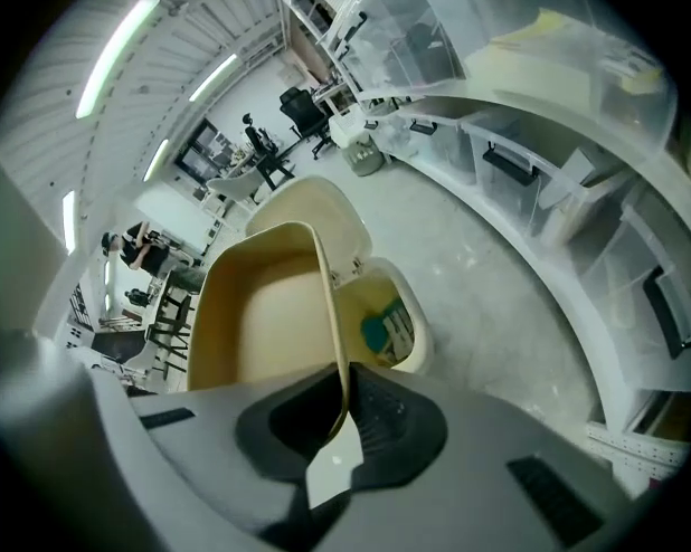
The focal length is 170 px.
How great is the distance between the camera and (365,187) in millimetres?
1296

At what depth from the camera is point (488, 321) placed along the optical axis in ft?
1.628

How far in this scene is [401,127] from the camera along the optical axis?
72.6cm

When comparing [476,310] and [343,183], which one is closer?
[476,310]

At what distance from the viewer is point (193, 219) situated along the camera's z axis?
352.2 centimetres

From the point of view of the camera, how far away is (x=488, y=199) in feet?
1.637

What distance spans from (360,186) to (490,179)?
1.081 metres

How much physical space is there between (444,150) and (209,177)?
663.8 cm

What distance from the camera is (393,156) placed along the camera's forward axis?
50.09 inches

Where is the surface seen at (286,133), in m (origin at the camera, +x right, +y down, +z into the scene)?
(-1.601, -3.918, 3.694)

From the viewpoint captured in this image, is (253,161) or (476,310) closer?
(476,310)

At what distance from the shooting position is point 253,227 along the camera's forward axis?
0.808 feet

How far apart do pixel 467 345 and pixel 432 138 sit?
0.831 m

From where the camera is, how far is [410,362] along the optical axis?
252 mm

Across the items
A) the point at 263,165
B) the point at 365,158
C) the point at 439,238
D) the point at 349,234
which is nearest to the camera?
the point at 349,234

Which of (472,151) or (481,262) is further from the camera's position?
(481,262)

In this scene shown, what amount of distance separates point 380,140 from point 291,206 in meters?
1.151

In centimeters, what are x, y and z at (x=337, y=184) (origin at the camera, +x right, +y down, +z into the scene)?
(-8.3, -91.1, 156.6)

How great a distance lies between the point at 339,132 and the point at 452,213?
1.001 metres

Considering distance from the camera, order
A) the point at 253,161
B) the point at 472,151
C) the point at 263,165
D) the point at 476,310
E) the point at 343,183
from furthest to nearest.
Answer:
the point at 253,161 → the point at 343,183 → the point at 263,165 → the point at 476,310 → the point at 472,151

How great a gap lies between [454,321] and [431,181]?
88.8 cm

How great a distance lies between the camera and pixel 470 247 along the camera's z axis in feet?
2.130

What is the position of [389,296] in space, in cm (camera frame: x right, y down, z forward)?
(15.7, 7.3, 58.4)
